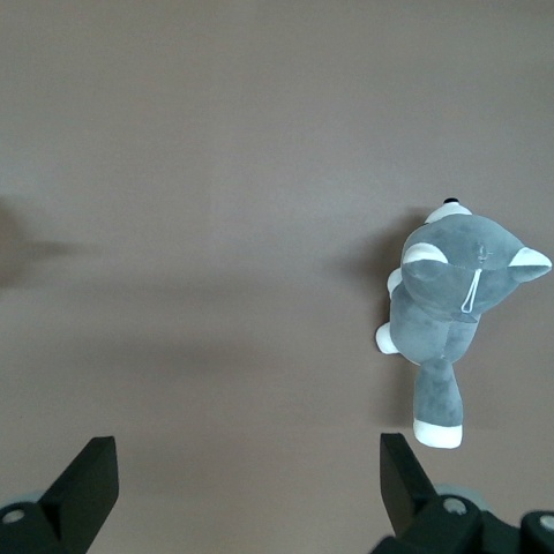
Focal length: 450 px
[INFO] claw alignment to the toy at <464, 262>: 189 mm right and 45 mm up
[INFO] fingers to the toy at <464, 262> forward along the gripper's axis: 263 mm
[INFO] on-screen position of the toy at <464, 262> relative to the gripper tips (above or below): above
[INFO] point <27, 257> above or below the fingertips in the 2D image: above
